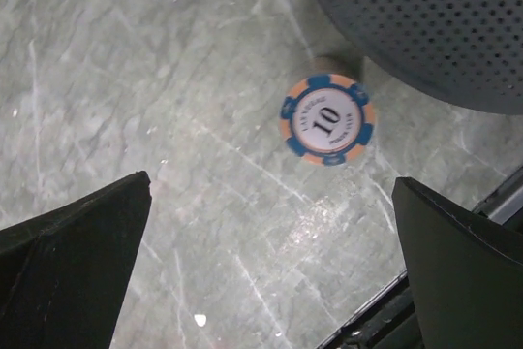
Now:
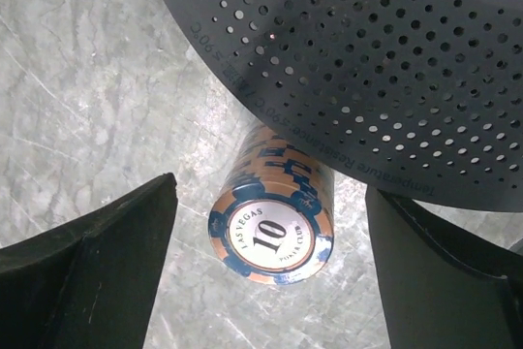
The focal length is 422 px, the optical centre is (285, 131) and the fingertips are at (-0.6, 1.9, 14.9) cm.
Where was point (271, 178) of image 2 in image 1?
[336, 73]
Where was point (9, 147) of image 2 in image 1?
[76, 72]
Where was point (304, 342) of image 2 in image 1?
[302, 284]
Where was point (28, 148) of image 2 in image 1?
[94, 75]
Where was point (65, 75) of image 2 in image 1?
[146, 14]
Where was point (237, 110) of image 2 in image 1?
[285, 59]
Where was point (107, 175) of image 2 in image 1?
[160, 107]
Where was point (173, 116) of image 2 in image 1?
[230, 59]
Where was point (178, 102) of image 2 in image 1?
[237, 47]
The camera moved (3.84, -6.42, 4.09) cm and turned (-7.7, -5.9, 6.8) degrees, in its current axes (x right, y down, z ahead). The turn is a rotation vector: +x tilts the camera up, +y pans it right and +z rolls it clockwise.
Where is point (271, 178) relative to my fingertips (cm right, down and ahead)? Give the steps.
Same point in image 1: (336, 73)
Lens distortion: small
Corrected for the turn = (336, 73) rotated by (7.7, 5.9, -6.8) degrees = (372, 4)
Parallax in y = 4 - 178 = -174 px
Pixels from centre = 4 - 131 = -127 px
Depth = (focal length * move down - pixels from centre * move ahead) / parallax = (422 * (-6.42) - (-127) * 4.09) / (-174) = (-2709.24 - (-519.43)) / (-174) = -2189.81 / (-174) = 12.6 cm
Right of the camera = (x - centre x) * depth / focal length = (271 - 285) * 12.6 / 422 = -0.4 cm
Down from the camera = (y - centre y) * depth / focal length = (178 - 131) * 12.6 / 422 = 1.4 cm
Offset = (right, down, depth) - fingertips = (-0.4, 1.4, 12.6) - (-0.6, 1.9, 14.9) = (0.2, -0.5, -2.3) cm
Would closing now pinch that exact spot? no
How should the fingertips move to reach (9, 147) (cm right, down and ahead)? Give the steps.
Same point in image 1: (76, 72)
Lens distortion: small
Corrected for the turn = (76, 72) rotated by (7.7, 5.9, -6.8) degrees = (115, 39)
Parallax in y = 39 - 147 = -108 px
Pixels from centre = 39 - 131 = -92 px
Depth = (focal length * move down - pixels from centre * move ahead) / parallax = (422 * (-6.42) - (-92) * 4.09) / (-108) = (-2709.24 - (-376.28)) / (-108) = -2332.96 / (-108) = 21.6 cm
Right of the camera ≈ -14.3 cm
Down from the camera ≈ 0.8 cm
Offset = (right, down, depth) - fingertips = (-14.3, 0.8, 21.6) - (-0.6, 1.9, 14.9) = (-13.7, -1.1, 6.7) cm
Would closing now pinch that exact spot? no
